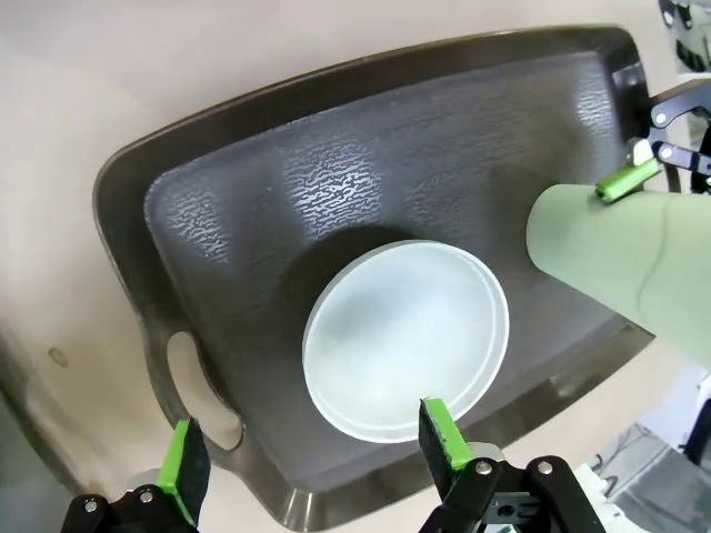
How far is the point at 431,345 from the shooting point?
9.52 inches

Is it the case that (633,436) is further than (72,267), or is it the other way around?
(633,436)

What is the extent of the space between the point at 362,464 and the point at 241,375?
12.1 centimetres

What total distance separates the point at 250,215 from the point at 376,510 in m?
0.228

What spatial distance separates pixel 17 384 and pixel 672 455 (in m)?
3.889

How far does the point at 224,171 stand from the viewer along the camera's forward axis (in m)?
0.207

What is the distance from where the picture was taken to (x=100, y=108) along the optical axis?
18.1cm

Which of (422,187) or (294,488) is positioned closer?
(422,187)

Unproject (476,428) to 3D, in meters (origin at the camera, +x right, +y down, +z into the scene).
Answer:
(0.104, 0.122, 0.296)

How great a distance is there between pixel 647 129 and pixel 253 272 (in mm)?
236

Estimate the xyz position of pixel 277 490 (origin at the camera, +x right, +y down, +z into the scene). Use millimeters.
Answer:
(-50, 157, 263)

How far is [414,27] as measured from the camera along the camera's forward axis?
21.0 centimetres

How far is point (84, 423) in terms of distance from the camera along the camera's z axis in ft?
0.742

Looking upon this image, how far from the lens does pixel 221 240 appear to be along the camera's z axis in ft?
0.709

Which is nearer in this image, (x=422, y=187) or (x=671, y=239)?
(x=671, y=239)

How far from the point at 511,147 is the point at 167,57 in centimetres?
21.9

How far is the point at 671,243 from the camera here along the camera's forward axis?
0.474 feet

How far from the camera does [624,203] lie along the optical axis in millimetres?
183

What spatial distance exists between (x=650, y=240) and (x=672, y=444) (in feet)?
7.196

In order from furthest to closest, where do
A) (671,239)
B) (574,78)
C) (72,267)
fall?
(574,78)
(72,267)
(671,239)

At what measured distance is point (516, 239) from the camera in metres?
0.262

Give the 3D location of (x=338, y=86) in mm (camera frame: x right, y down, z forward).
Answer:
(-4, -98, 194)

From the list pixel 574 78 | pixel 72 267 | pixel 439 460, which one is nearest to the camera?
pixel 439 460
